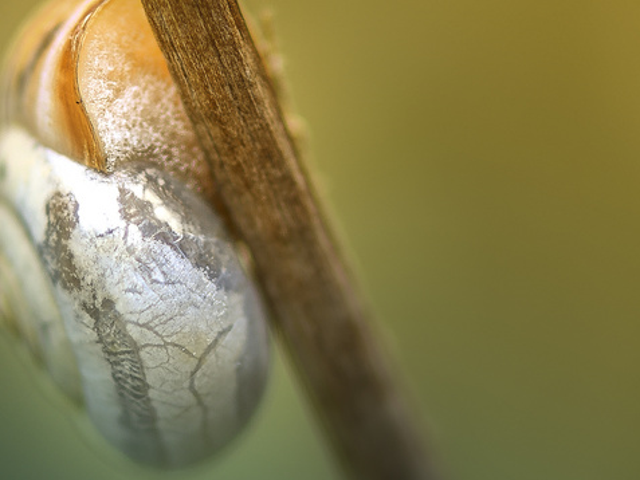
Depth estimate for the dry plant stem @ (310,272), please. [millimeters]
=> Estimated at 34 mm.
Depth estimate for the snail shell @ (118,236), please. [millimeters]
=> Estimated at 32 mm.
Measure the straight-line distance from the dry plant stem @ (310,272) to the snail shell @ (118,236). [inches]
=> I get 0.2 in.
